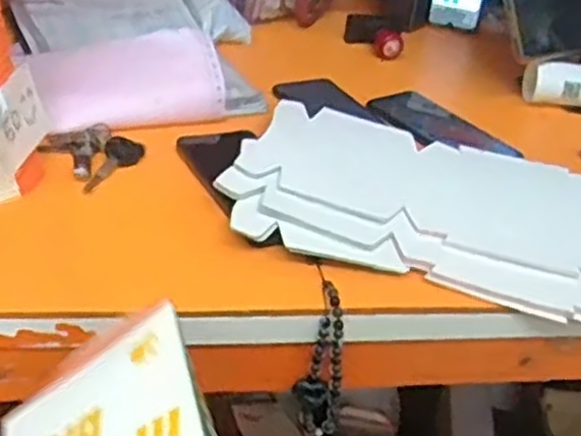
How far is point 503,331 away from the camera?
579mm

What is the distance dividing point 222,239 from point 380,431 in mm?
723

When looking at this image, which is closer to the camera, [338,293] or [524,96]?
[338,293]

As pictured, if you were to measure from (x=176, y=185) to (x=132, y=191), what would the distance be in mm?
37

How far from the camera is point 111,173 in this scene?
655mm

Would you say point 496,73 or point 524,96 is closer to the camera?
point 524,96

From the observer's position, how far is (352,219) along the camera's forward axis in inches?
24.59

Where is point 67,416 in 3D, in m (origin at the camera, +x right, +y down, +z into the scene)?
(-0.093, 0.083, 0.327)

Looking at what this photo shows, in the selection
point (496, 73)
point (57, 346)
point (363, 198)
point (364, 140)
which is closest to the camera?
point (57, 346)

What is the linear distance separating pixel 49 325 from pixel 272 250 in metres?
0.17

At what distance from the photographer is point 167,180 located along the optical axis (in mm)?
662

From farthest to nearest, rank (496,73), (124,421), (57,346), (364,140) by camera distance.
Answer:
(496,73), (364,140), (57,346), (124,421)

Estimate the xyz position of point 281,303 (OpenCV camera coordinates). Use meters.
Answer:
(-0.007, 0.061, 0.557)

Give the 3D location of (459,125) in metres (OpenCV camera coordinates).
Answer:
(0.176, -0.096, 0.806)

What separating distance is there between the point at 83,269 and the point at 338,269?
188 mm

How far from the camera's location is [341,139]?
2.383 ft

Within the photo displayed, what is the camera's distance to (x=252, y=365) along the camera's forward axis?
0.59 meters

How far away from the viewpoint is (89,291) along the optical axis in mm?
559

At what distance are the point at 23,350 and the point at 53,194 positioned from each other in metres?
0.15

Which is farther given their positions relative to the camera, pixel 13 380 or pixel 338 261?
pixel 338 261

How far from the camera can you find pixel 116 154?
67.2cm

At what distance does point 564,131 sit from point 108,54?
1.724 ft

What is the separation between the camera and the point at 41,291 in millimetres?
547
